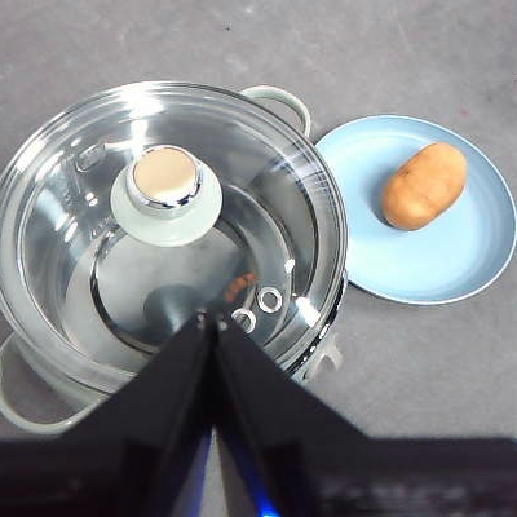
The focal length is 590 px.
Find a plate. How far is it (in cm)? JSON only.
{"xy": [438, 264], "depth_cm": 53.1}
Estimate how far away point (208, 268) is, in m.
0.463
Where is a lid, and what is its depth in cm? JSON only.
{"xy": [166, 200], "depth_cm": 34.6}
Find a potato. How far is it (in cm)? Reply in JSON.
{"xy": [429, 181], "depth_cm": 51.4}
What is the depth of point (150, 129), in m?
0.454
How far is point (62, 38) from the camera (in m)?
0.663
